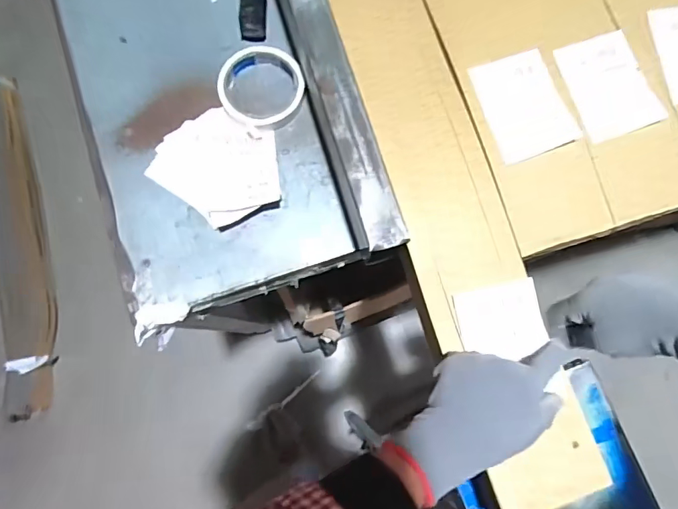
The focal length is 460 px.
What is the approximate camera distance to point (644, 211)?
1.488ft

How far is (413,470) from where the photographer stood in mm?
328

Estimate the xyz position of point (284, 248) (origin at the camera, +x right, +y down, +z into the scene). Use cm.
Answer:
(-5.8, -0.6, 49.2)

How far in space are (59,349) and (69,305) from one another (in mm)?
127

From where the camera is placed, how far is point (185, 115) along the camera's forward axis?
1.694 ft

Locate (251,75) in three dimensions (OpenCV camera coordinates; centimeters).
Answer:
(-9.9, -20.3, 52.2)

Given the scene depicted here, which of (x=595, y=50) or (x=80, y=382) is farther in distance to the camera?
(x=80, y=382)

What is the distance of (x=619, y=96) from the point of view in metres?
0.46

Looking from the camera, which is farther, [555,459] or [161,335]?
[161,335]

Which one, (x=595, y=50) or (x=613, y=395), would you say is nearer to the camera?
(x=595, y=50)

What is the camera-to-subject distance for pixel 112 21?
54.3 cm

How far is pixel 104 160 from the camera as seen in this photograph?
50.2 centimetres

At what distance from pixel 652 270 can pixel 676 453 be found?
0.50 meters

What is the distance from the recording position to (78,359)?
54.20 inches

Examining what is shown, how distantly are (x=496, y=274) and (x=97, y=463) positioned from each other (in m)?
1.45

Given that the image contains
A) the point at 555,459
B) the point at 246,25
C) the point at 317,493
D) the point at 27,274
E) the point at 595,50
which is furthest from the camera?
the point at 27,274

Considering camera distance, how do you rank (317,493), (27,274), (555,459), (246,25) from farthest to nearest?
(27,274)
(246,25)
(555,459)
(317,493)

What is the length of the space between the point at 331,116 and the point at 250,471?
1071mm

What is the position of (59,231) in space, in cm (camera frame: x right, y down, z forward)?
(-84.9, -7.0, 140.5)

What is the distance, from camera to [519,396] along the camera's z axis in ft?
1.20

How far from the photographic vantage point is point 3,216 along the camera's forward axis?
1332 mm

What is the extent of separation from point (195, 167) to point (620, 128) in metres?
0.44

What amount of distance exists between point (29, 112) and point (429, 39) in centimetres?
142.2
